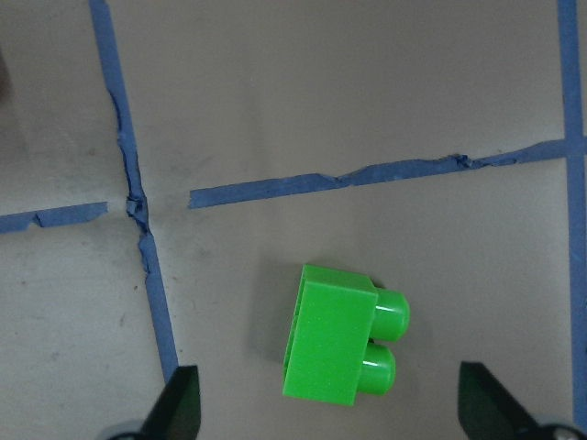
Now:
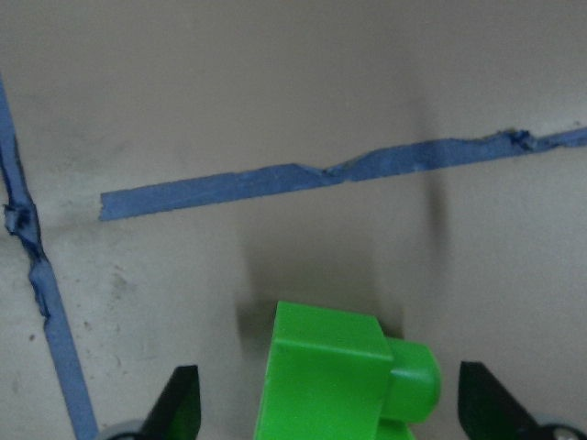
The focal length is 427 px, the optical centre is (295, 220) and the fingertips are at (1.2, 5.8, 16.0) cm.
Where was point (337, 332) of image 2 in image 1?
[343, 280]
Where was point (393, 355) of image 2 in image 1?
[378, 293]
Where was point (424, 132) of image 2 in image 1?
[401, 154]
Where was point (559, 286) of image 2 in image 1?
[490, 258]
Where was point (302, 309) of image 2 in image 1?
[319, 268]
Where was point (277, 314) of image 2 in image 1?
[303, 271]
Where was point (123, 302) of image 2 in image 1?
[200, 263]
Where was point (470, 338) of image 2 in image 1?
[431, 292]
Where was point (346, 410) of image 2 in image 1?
[348, 328]
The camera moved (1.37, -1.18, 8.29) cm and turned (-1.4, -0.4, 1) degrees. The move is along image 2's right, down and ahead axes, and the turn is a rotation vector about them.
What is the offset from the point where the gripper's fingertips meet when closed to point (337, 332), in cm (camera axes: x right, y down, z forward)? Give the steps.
Match in image 1: (343, 280)
Lens distortion: small
Corrected for the turn = (343, 280) rotated by (1.4, 0.4, -1) degrees = (347, 269)
Shift in y = 269 - 332 = -63 px
Pixels from centre = 269 - 220 = 49 px
Depth = (focal length × move down - pixels from centre × move ahead) / shift = (427 × (-1.18) - 49 × 8.29) / (-63) = (-503.86 - 406.21) / (-63) = -910.07 / (-63) = 14.4 cm
Right of the camera = (x - centre x) × depth / focal length = (337 - 295) × 14.4 / 427 = 1.4 cm
Down from the camera = (y - centre y) × depth / focal length = (332 - 220) × 14.4 / 427 = 3.8 cm
Offset = (right, down, depth) - fingertips = (1.4, 3.8, 14.4) - (1.2, 5.8, 16.0) = (0.2, -2.0, -1.6) cm
Between the fingers? no
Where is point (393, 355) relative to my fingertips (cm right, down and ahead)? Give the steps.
Match in image 1: (378, 293)
Lens distortion: small
Corrected for the turn = (378, 293) rotated by (1.4, 0.4, -1) degrees = (382, 281)
Shift in y = 281 - 355 = -74 px
Pixels from centre = 281 - 220 = 61 px
Depth = (focal length × move down - pixels from centre × move ahead) / shift = (427 × (-1.18) - 61 × 8.29) / (-74) = (-503.86 - 505.69) / (-74) = -1009.55 / (-74) = 13.6 cm
Right of the camera = (x - centre x) × depth / focal length = (393 - 295) × 13.6 / 427 = 3.1 cm
Down from the camera = (y - centre y) × depth / focal length = (355 - 220) × 13.6 / 427 = 4.3 cm
Offset = (right, down, depth) - fingertips = (3.1, 4.3, 13.6) - (1.2, 5.8, 16.0) = (1.9, -1.5, -2.4) cm
Between the fingers? maybe
